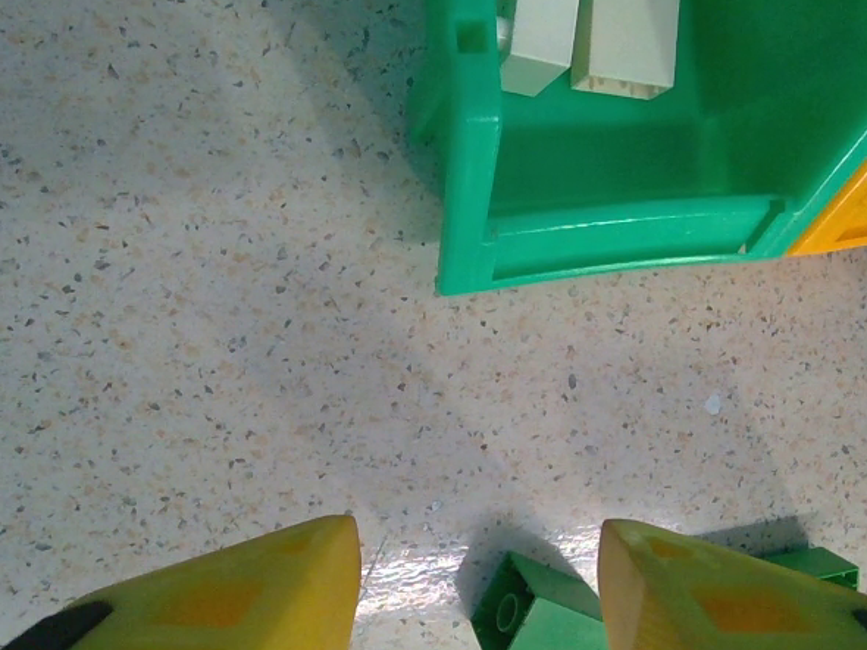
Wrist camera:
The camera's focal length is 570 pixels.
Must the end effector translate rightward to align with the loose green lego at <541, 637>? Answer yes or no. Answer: Yes
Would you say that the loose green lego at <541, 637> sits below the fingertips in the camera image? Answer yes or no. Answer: Yes.
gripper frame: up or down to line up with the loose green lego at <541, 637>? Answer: It's down.
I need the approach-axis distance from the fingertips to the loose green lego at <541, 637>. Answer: It's 5.7 cm.
